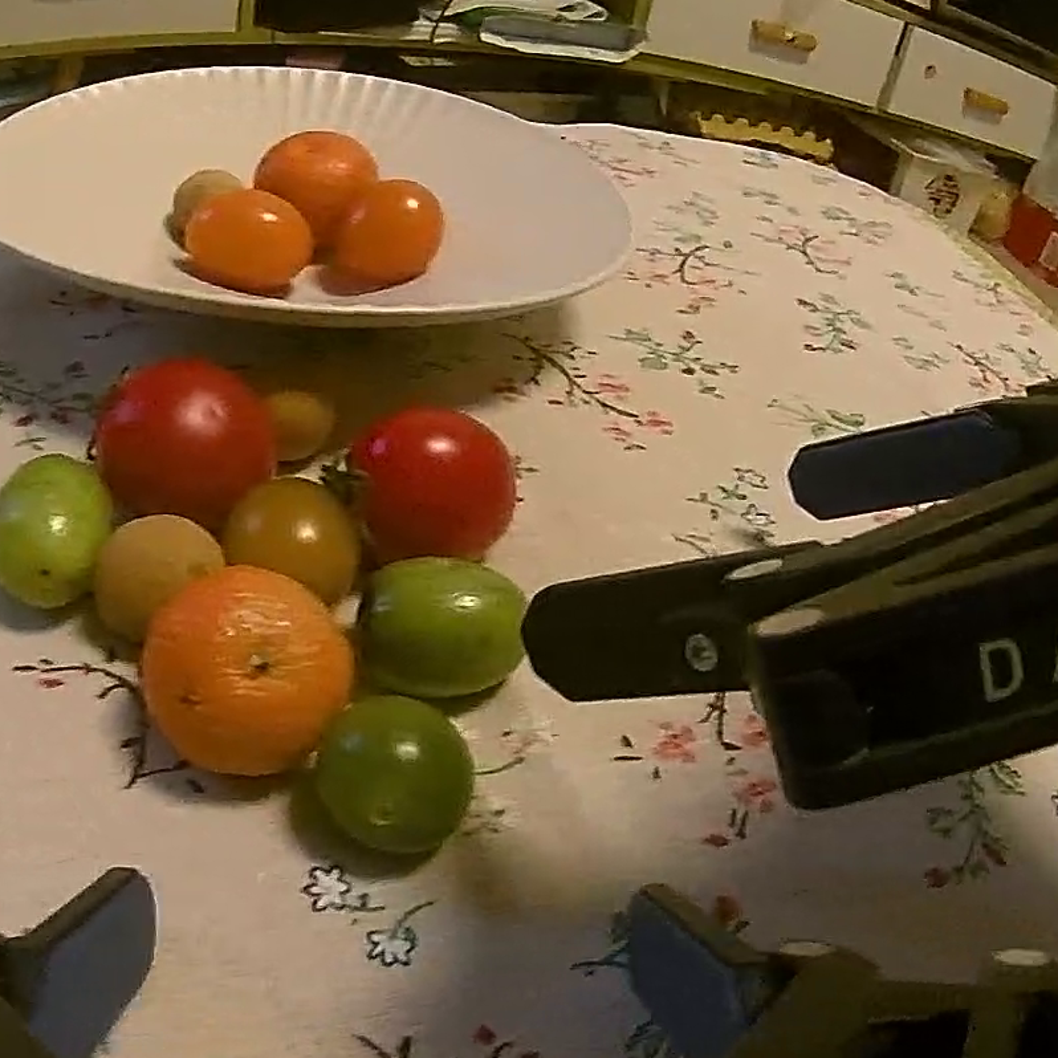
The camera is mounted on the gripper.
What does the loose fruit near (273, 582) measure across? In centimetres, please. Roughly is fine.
About 4 centimetres.
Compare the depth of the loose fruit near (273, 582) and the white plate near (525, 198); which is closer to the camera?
The loose fruit.
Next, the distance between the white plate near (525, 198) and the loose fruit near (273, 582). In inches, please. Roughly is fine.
About 8 inches.
